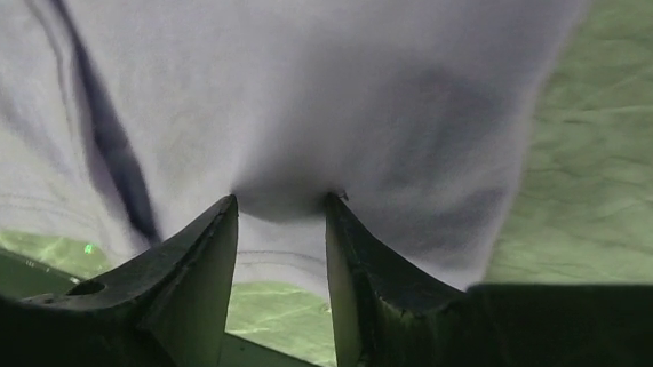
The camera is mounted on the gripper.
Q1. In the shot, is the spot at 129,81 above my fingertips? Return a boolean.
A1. True.

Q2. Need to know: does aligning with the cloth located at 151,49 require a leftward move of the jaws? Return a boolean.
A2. True

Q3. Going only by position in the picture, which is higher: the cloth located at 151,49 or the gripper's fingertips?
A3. The cloth located at 151,49.

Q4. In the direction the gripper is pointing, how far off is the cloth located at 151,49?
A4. 18 mm.

